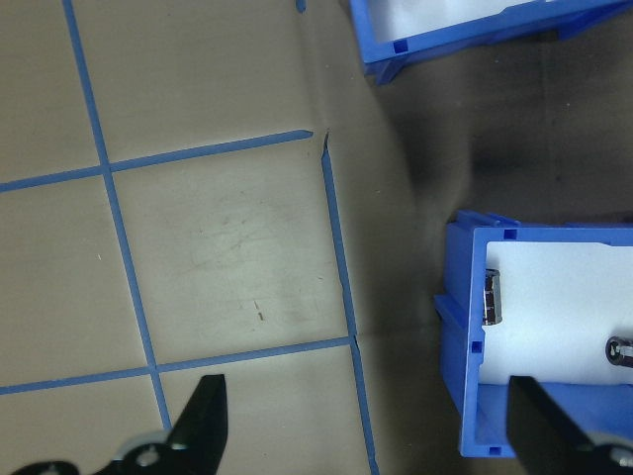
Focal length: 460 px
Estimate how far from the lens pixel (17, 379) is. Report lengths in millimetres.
about 548 millimetres

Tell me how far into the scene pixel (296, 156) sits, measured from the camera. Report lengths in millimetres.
about 498 millimetres

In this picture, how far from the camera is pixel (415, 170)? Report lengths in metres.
about 0.496 metres

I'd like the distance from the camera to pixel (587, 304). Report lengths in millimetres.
about 492 millimetres

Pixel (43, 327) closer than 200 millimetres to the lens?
no

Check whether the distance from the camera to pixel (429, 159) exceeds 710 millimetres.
no

